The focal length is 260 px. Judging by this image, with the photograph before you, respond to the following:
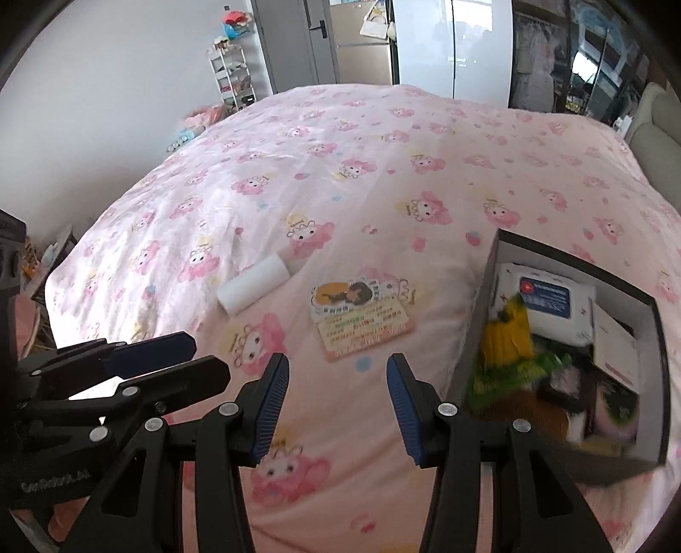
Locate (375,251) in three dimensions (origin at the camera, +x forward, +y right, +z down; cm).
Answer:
(37.8, 5.7, -5.8)

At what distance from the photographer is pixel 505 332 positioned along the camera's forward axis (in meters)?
0.21

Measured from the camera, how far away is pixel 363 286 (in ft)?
1.13

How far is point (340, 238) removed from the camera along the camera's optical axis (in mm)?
402

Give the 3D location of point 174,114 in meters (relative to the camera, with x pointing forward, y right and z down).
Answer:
(1.559, -1.409, -1.530)

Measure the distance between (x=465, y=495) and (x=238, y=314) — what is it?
338mm

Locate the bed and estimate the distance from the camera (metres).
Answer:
(383, 149), 0.560 metres

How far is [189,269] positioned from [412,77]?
188.0cm

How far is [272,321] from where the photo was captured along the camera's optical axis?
1.078ft

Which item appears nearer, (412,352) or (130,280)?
(412,352)

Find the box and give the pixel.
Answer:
[490, 297]

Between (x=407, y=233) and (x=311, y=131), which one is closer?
(x=407, y=233)

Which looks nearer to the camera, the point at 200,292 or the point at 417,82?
the point at 200,292

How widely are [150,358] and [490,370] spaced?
0.888 ft

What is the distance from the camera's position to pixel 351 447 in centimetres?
23.0

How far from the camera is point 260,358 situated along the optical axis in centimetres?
29.9

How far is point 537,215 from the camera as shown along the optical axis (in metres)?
0.39

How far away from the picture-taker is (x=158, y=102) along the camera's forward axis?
1.37 meters

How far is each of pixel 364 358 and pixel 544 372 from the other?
0.19 metres

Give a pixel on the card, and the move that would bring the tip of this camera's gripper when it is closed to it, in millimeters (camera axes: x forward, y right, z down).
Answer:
(362, 315), offset (189, 30, -7)
